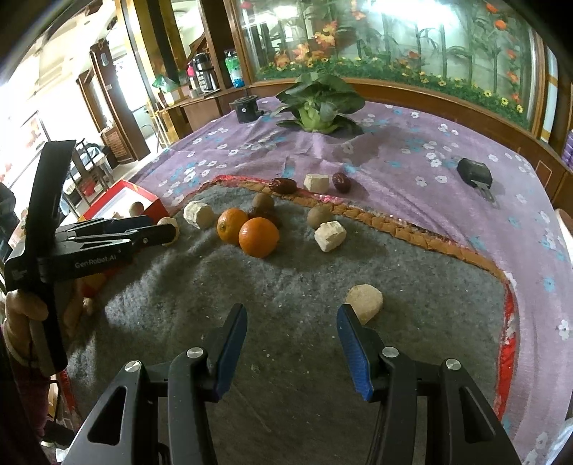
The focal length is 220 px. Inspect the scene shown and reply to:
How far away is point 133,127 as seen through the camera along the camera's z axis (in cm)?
244.6

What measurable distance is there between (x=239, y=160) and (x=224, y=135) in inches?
7.05

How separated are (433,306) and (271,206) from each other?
17.3cm

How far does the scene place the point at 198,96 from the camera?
4.123 feet

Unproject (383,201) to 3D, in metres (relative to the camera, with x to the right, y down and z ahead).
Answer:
(0.101, -0.056, 0.215)

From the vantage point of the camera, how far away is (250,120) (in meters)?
0.470

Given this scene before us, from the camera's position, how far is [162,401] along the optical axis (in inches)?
5.06

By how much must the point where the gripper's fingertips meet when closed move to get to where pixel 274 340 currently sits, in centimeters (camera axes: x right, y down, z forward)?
(-1.1, 2.4, 1.9)

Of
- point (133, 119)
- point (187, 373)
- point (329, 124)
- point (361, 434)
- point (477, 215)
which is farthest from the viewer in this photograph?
point (133, 119)

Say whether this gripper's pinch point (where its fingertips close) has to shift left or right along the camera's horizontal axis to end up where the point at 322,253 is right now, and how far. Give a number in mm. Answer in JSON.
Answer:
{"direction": "right", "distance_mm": 27}

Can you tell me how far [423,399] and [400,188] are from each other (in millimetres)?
223

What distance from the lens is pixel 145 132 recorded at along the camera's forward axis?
121.02 inches

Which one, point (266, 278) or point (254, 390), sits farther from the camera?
point (266, 278)

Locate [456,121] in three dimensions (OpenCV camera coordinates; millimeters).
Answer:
(850, -676, 723)

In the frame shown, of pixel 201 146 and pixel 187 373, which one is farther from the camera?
pixel 201 146

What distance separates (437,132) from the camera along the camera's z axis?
0.332 m

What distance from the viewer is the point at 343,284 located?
0.547ft

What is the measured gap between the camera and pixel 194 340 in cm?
15.3

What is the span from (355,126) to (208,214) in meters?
0.308

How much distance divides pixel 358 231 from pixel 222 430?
195mm

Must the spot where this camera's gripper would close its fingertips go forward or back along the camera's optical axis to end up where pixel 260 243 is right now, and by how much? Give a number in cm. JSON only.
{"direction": "forward", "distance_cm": 4.6}

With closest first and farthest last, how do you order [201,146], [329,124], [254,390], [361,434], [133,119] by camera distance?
1. [361,434]
2. [254,390]
3. [329,124]
4. [201,146]
5. [133,119]

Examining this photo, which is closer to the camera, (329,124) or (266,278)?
(266,278)

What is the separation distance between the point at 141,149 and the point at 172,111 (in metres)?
1.798

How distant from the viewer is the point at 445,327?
127 millimetres

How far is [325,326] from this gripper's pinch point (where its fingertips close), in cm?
3.5

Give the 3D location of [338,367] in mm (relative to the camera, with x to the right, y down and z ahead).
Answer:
(33, 75, 129)
